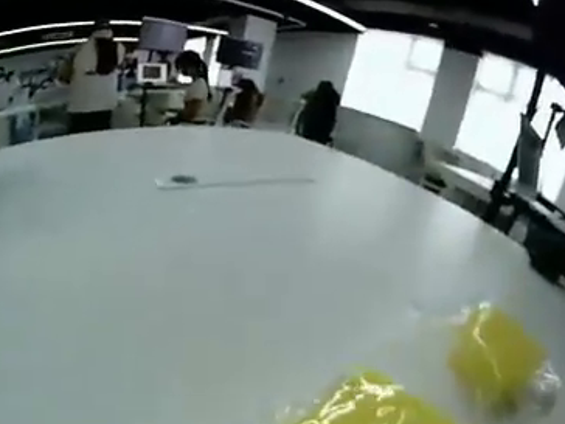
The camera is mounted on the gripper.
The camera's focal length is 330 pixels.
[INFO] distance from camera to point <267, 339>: 0.204 m.
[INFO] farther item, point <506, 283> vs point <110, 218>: Point <506, 283>.
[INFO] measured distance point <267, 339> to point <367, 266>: 0.168 m.
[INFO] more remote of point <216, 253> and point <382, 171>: Point <382, 171>.
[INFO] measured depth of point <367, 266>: 0.336 m.
